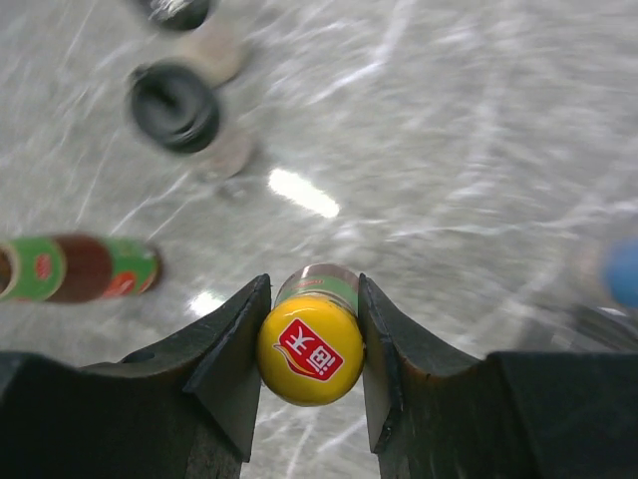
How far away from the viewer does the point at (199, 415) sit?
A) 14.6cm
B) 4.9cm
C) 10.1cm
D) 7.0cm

D

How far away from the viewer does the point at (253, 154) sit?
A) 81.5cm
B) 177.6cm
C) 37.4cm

C

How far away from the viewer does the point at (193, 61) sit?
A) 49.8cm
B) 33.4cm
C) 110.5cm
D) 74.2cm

B

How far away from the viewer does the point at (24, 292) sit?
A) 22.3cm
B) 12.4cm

A

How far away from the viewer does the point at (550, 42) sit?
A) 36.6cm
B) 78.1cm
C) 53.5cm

A

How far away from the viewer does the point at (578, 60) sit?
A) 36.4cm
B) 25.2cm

A

